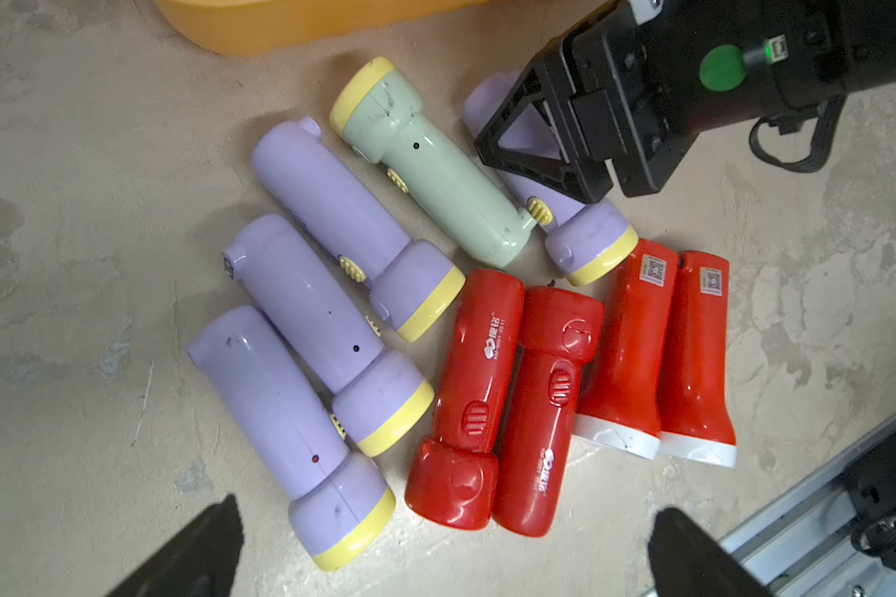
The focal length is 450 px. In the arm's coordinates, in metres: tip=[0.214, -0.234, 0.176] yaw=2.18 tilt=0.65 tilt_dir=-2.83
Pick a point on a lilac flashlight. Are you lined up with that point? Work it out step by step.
Lilac flashlight: pixel (413, 281)
Going straight down, the gripper lands at: (395, 435)
Gap right in the image ≈ 0.008 m
Gap up in the image ≈ 0.068 m
Image right, in the arm's axes = (cos(yaw), sin(yaw)) = (cos(2.18), sin(2.18)) = (-0.572, 0.820)
Image up, in the arm's axes = (-sin(yaw), cos(yaw)) = (-0.820, -0.572)
Move = gap right * image right + gap up * image up = 0.008 * (-0.572, 0.820) + 0.068 * (-0.820, -0.572) = (-0.060, -0.032) m
New position = tip + move = (0.214, -0.234) + (-0.060, -0.032) = (0.154, -0.266) m
Length of the move = sqrt((-0.060)^2 + (-0.032)^2) = 0.068 m
Lined up (within 0.02 m)? 0.068 >= 0.02, so no
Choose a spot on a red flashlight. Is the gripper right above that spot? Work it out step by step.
Red flashlight: pixel (560, 314)
Going straight down, the gripper lands at: (395, 435)
Gap right in the image ≈ 0.085 m
Gap up in the image ≈ 0.054 m
Image right, in the arm's axes = (cos(yaw), sin(yaw)) = (cos(2.18), sin(2.18)) = (-0.572, 0.820)
Image up, in the arm's axes = (-sin(yaw), cos(yaw)) = (-0.820, -0.572)
Move = gap right * image right + gap up * image up = 0.085 * (-0.572, 0.820) + 0.054 * (-0.820, -0.572) = (-0.093, 0.039) m
New position = tip + move = (0.214, -0.234) + (-0.093, 0.039) = (0.121, -0.195) m
Length of the move = sqrt((-0.093)^2 + 0.039^2) = 0.101 m
Lined up (within 0.02 m)? 0.101 >= 0.02, so no
